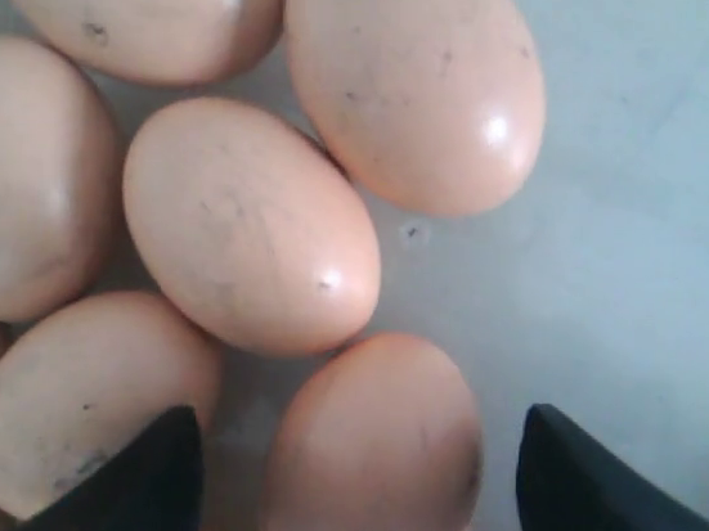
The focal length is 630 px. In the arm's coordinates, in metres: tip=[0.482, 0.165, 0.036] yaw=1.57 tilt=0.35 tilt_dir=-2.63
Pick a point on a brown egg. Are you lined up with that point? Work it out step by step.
Brown egg: at (372, 476)
Going straight down, the gripper lands at: (361, 450)
Gap right in the image ≈ 0.004 m
Gap up in the image ≈ 0.000 m
Image right, in the arm's axes = (cos(yaw), sin(yaw)) = (cos(1.57), sin(1.57)) = (0.001, 1.000)
Image up, in the arm's axes = (-sin(yaw), cos(yaw)) = (-1.000, 0.001)
Move = gap right × image right + gap up × image up = 0.004 × (0.001, 1.000) + 0.000 × (-1.000, 0.001) = (0.000, 0.004) m
Goal = tip + move = (0.482, 0.165) + (0.000, 0.004) = (0.482, 0.169) m
Length of the move = √(0.000² + 0.004²) = 0.004 m
Lined up (within 0.02 m)? 0.004 < 0.02, so yes
